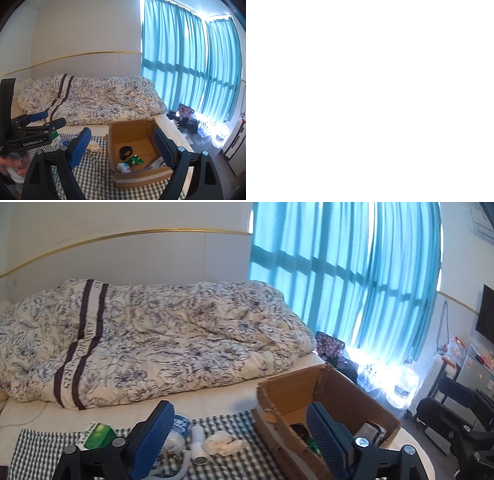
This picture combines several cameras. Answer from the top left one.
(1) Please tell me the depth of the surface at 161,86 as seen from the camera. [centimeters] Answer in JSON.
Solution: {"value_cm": 148.0}
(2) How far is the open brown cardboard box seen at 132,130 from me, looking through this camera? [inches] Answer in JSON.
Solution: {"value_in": 18.2}
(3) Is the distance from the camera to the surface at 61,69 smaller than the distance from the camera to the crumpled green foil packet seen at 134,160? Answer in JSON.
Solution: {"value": false}
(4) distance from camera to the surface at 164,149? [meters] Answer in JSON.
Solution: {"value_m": 0.090}
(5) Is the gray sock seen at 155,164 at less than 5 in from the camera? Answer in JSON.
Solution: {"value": false}
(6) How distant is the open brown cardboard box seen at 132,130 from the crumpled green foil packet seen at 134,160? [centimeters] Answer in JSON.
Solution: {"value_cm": 15.6}
